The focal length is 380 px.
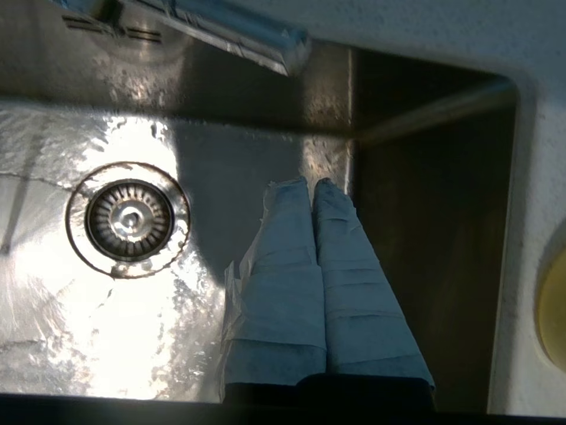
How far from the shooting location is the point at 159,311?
40.6cm

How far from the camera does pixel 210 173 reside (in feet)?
1.38

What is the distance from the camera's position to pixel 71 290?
0.38m

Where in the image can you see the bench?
[553,118]

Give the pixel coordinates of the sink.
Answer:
(423, 236)

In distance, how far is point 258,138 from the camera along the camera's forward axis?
0.43m

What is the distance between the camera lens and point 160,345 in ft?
1.33

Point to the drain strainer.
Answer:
(129, 218)

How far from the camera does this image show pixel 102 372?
1.274 ft

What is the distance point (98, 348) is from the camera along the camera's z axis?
1.270 feet

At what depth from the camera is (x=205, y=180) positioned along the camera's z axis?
1.379 ft
